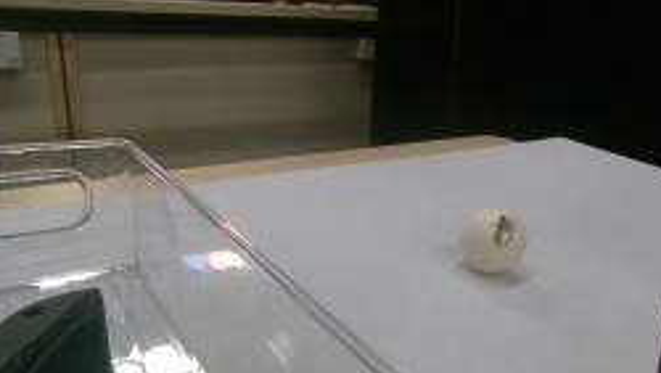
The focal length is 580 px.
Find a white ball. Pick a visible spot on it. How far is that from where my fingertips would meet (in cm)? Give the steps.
Where the fingertips would meet: at (374, 311), depth ≈ 11.4 cm
White ball: at (495, 234), depth ≈ 33.3 cm
Forward = object depth - fingertip depth = 33.3 - 11.4 = 21.9 cm
Right of the fingertips ≈ 8.9 cm
Down from the fingertips ≈ -3.0 cm
Total distance = √(forward² + right² + down²) = √(21.9² + 8.9² + (-3.0)²) = 23.8 cm
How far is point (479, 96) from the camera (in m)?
1.399
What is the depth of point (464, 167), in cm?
55.4
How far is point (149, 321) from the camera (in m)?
0.282
